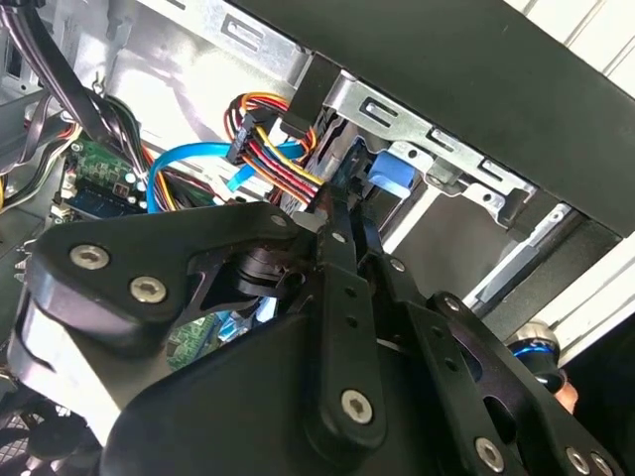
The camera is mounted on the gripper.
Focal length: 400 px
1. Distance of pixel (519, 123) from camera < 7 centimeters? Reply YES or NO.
NO.
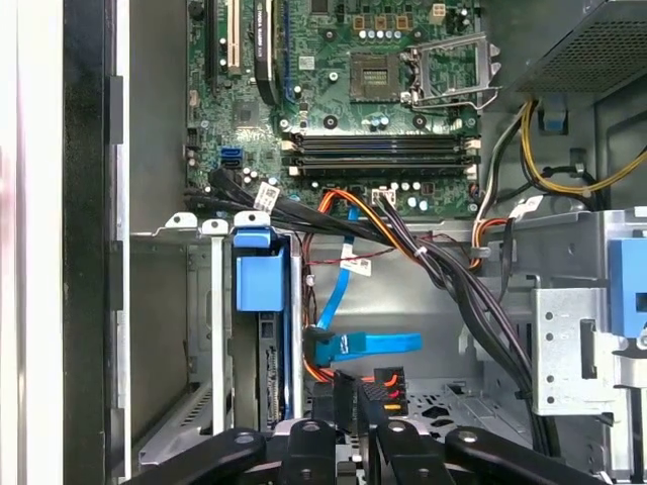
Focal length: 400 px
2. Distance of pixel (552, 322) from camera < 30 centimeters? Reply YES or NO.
YES.
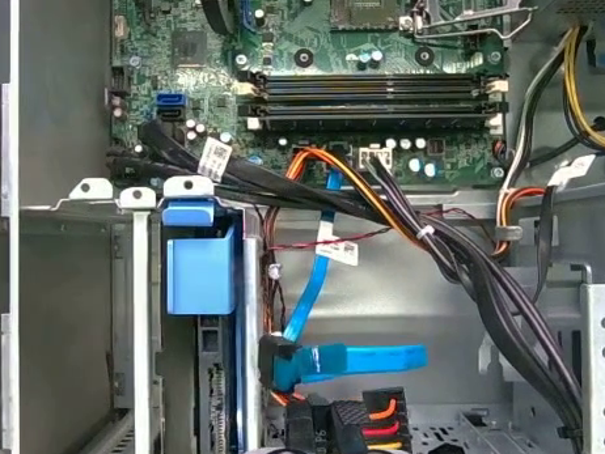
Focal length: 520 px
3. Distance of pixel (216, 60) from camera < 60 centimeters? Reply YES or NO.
YES.
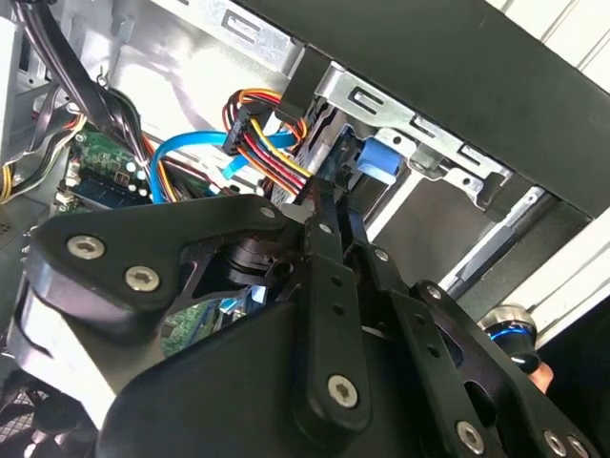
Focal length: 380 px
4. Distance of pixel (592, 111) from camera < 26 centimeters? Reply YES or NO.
YES.
